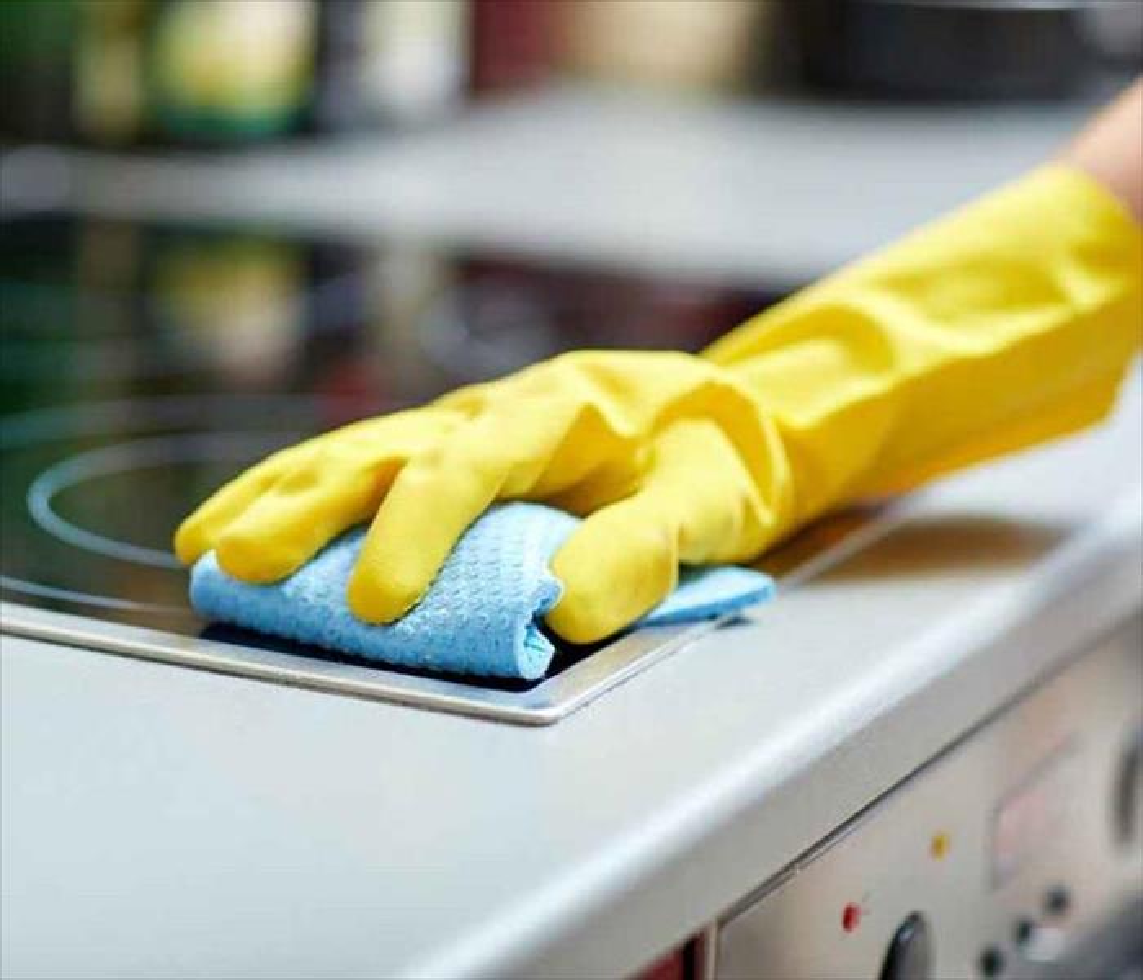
camera-to-yellow rubber glove distance (inches): 45
